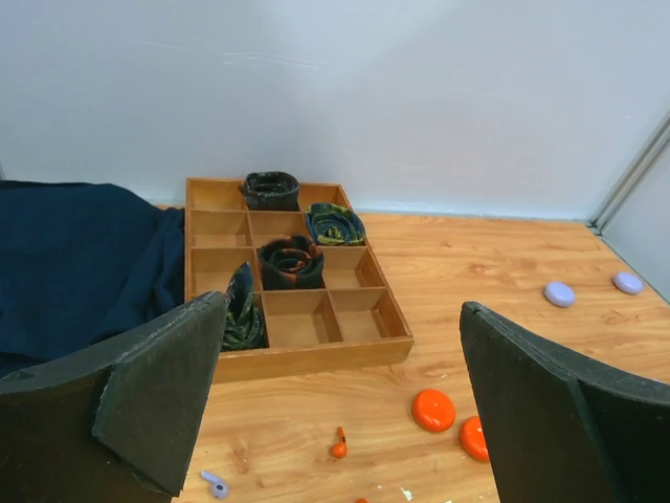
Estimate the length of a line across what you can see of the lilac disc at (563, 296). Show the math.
Physical size ≈ 5.0 cm
Opposite edges: (545, 287), (574, 301)
Size in the image = √((574 - 545)² + (301 - 287)²) = 32 px
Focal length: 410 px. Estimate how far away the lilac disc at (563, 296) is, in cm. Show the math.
Depth = focal length × physical size / size in the image = 410 × 5.0 / 32 = 64.1 cm
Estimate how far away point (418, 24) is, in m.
0.597
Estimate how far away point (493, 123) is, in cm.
74.1
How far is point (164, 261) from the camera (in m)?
0.502
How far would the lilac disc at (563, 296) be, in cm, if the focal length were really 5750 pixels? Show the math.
Depth = focal length × physical size / size in the image = 5750 × 5.0 / 32 = 898.4 cm
